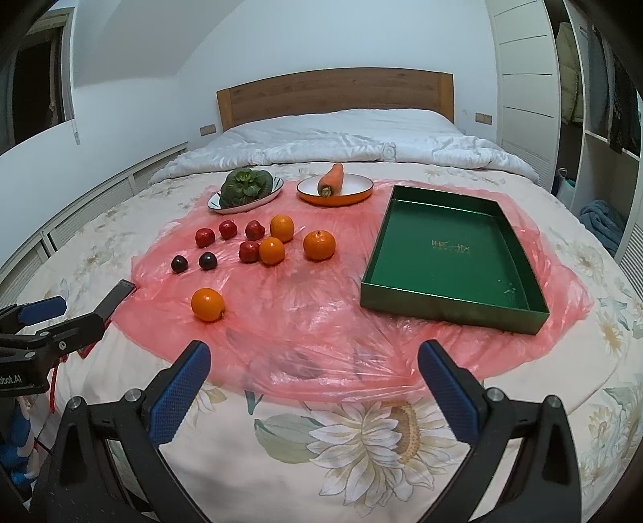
Question: Camera distance of the crinkled pink plastic sheet at column 322, row 322 in centimeters? Roughly is fine.
Answer: Roughly 25 cm

Question: I want to know how far the green tray at column 446, row 310 is from the camera. In centimeters, please. Roughly is fine.
Answer: Roughly 22 cm

Question: Find the depth of the point at column 307, row 155. In centimeters, please. Roughly is fine.
Answer: Roughly 82 cm

